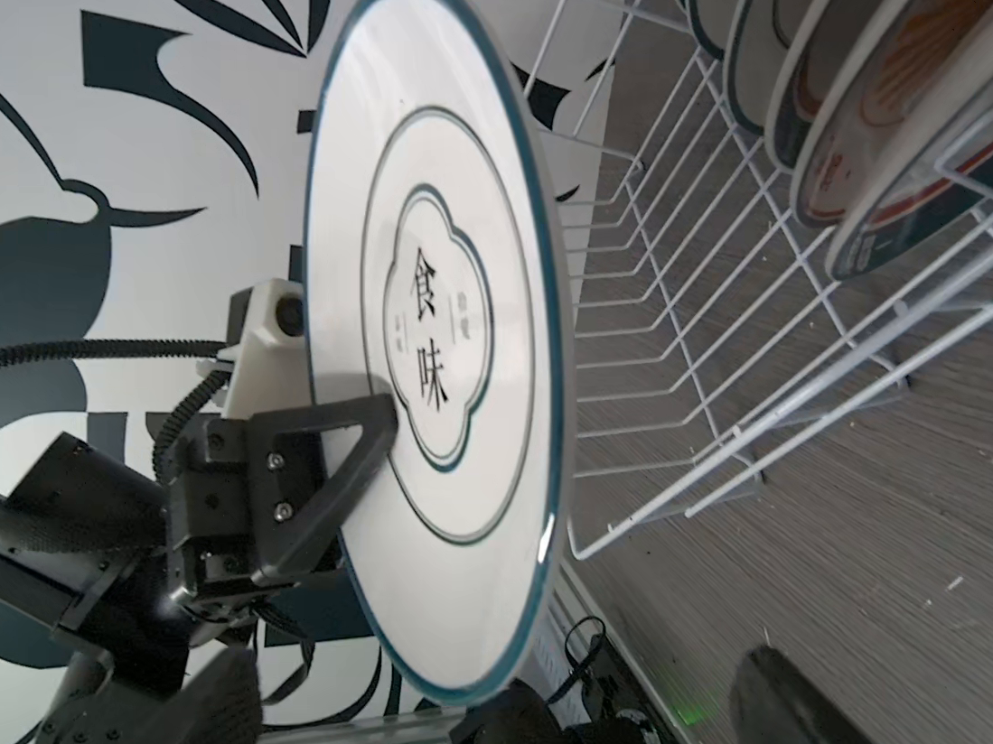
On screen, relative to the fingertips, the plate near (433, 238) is higher.
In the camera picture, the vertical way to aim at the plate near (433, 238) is up.
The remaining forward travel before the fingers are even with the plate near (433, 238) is 0.12 m.
